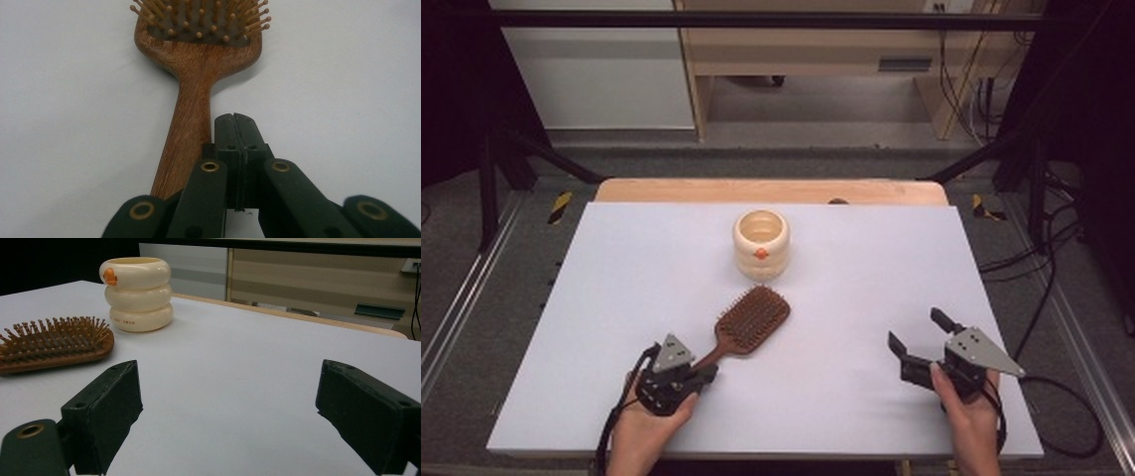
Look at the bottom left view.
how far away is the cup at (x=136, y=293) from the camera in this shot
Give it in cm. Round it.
30cm
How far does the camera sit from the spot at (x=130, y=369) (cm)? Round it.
9cm
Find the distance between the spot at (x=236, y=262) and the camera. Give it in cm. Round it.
142cm
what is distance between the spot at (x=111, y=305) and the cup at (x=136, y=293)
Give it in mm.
47mm
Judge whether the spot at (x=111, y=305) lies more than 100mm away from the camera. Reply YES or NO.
YES
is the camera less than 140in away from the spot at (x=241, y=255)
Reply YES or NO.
YES
